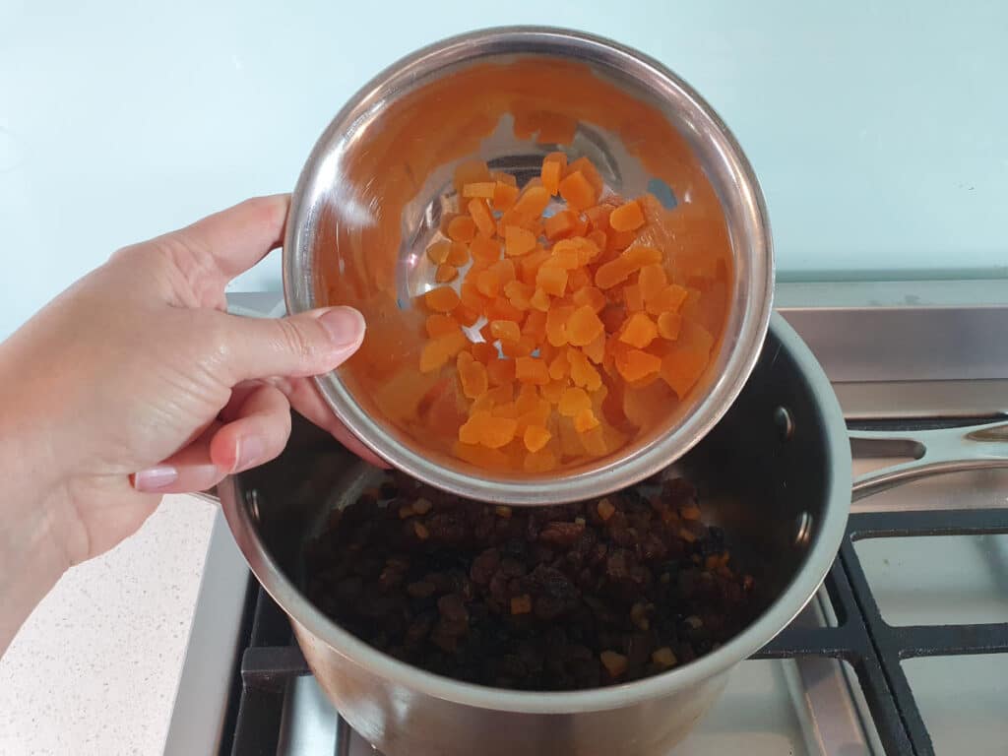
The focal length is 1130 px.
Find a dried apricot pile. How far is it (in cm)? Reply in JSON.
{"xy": [555, 316], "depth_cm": 40.9}
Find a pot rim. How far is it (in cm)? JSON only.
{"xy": [589, 697], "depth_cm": 33.4}
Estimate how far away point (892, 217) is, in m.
0.508
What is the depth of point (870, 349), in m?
0.527
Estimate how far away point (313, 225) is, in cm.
39.1
